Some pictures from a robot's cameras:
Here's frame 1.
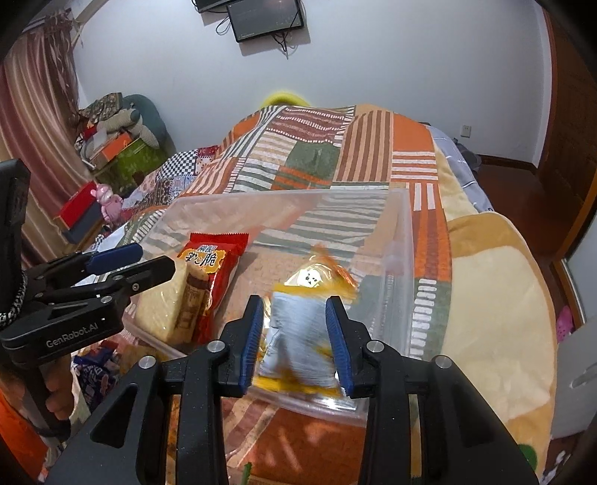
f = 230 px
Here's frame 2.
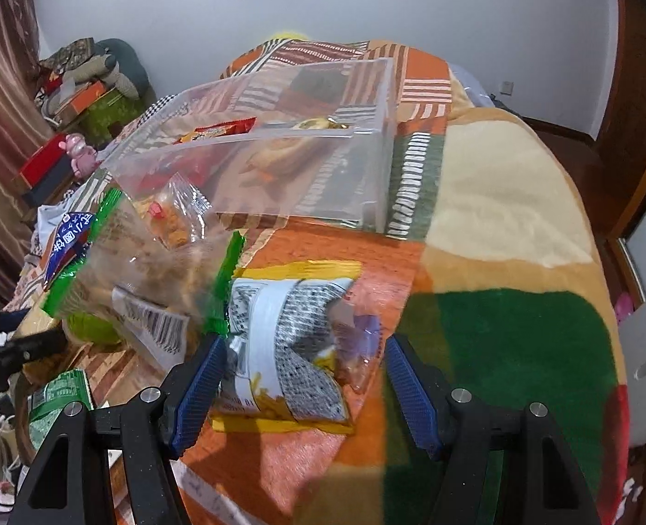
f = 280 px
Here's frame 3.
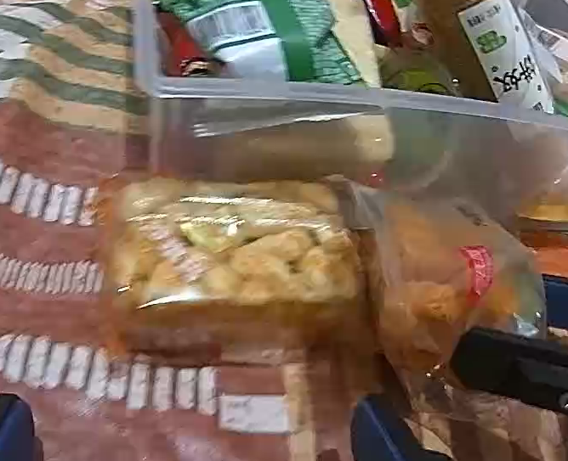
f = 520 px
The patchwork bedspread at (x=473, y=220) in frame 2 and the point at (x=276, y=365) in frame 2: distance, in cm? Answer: ~16.7 cm
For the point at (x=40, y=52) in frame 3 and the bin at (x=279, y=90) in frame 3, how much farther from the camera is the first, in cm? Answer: ~7.4 cm
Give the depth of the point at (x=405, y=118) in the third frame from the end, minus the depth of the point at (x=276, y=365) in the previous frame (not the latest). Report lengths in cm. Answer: 38.7 cm
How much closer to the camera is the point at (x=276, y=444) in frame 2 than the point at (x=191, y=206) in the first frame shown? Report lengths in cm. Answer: 24.4 cm
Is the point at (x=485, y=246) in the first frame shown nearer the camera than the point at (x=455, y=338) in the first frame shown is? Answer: No
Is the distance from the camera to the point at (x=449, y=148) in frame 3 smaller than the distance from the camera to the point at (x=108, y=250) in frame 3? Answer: No
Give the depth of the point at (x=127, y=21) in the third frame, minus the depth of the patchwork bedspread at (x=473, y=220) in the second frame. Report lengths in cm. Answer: 6.8 cm
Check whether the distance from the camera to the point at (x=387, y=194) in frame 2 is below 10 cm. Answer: No
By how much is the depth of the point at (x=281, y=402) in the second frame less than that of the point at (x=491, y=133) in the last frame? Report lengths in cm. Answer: 6.6 cm
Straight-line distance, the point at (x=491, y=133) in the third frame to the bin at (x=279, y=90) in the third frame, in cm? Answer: ~7.9 cm
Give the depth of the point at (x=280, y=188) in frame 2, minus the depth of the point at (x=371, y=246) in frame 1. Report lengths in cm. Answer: -3.6 cm
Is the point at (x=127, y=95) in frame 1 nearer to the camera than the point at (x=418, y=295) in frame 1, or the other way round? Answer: The point at (x=418, y=295) in frame 1
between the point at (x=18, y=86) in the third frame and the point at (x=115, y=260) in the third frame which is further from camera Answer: The point at (x=18, y=86) in the third frame
